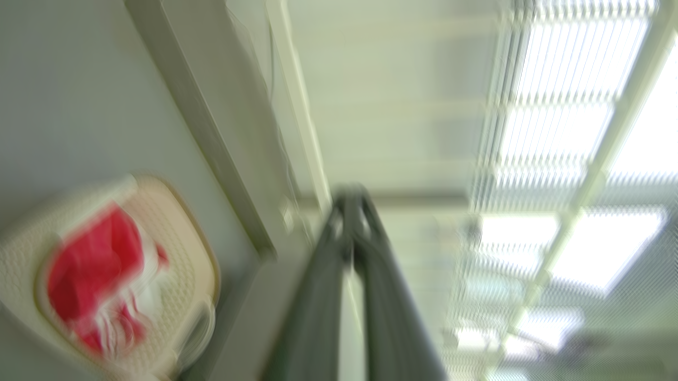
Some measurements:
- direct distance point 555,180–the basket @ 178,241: 117.4 cm
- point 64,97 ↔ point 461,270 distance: 134.8 cm
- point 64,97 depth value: 38.2 cm
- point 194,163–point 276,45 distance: 33.9 cm
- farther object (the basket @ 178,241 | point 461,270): Point 461,270
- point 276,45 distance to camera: 60.8 cm
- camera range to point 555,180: 95.7 cm
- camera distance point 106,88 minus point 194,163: -20.7 cm
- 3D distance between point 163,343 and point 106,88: 43.5 cm
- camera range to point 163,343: 42.9 cm
